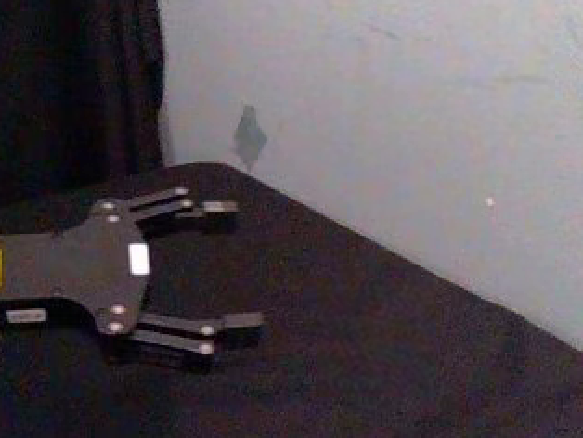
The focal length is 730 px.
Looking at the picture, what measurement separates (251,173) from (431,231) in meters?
0.276

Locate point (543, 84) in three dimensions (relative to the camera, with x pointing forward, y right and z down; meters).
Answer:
(0.488, 0.157, -0.084)

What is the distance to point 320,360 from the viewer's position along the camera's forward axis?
0.494 metres

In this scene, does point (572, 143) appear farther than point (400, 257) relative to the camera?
No

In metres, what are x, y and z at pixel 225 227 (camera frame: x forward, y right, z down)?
(0.389, -0.036, 0.005)

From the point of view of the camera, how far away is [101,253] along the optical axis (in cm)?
34.6

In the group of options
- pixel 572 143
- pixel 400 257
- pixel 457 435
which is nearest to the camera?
pixel 457 435

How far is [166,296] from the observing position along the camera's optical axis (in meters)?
0.582

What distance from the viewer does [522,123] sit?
50.8 cm

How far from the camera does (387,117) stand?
0.617 m

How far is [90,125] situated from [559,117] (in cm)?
64.8

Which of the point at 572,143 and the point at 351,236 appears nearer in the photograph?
the point at 572,143

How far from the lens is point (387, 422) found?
0.435 meters

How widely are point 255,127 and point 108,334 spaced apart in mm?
504

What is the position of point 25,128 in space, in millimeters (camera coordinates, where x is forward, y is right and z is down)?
(925, -348, -118)

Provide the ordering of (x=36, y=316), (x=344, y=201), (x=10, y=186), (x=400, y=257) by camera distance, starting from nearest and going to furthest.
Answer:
(x=36, y=316) < (x=400, y=257) < (x=344, y=201) < (x=10, y=186)

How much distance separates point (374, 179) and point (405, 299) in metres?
0.129

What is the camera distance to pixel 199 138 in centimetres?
91.1

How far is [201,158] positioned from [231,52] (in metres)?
0.170

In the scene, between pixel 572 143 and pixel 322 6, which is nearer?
pixel 572 143

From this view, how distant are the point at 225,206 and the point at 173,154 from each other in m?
0.622

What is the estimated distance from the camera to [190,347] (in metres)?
0.319

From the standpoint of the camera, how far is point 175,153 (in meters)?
0.981
